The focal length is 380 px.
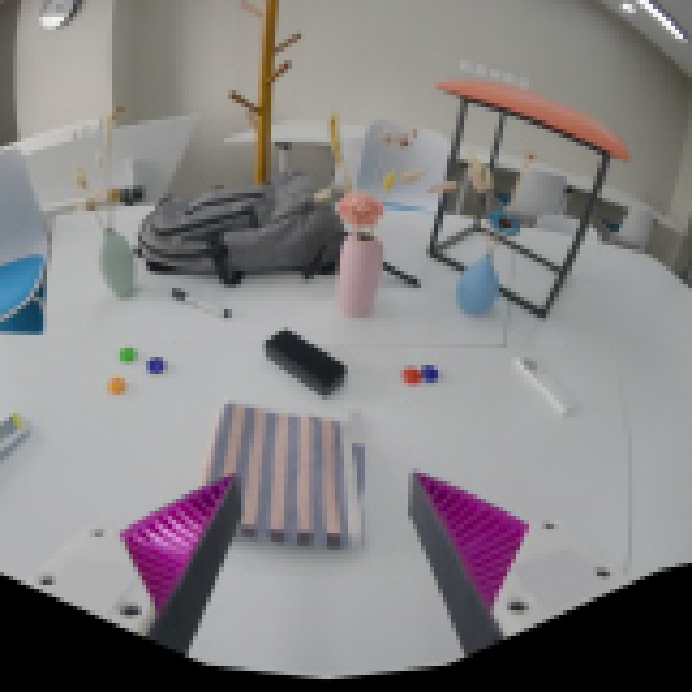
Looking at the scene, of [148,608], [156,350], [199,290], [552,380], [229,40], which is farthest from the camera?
[229,40]

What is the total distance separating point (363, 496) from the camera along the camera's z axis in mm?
434

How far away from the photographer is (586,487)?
1.518 feet

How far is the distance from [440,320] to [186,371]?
484 mm

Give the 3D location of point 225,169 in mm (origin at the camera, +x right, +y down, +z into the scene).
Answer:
(-885, -1314, 2485)

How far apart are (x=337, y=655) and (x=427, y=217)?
1.179 metres

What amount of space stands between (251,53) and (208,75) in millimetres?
337

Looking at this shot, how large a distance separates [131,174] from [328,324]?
1.295m

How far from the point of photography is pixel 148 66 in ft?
5.944

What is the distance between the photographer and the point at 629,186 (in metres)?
2.651

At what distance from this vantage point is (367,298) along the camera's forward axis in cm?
68.4

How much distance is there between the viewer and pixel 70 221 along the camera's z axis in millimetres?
940

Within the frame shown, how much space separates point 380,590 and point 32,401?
0.583 meters

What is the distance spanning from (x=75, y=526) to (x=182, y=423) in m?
0.219

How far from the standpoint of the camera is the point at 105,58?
142.4 cm

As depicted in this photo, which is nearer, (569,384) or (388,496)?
(388,496)

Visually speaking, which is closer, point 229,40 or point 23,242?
point 23,242

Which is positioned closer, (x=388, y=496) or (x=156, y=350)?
(x=388, y=496)

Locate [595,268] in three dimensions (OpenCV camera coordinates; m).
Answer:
(0.899, -0.270, 1.110)

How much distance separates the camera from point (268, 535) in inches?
14.65

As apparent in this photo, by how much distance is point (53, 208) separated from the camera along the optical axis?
123.9cm

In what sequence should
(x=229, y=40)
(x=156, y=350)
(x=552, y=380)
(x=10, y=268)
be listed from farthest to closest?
(x=229, y=40)
(x=10, y=268)
(x=552, y=380)
(x=156, y=350)

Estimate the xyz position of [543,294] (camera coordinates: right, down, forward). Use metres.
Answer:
(0.516, -0.131, 0.877)
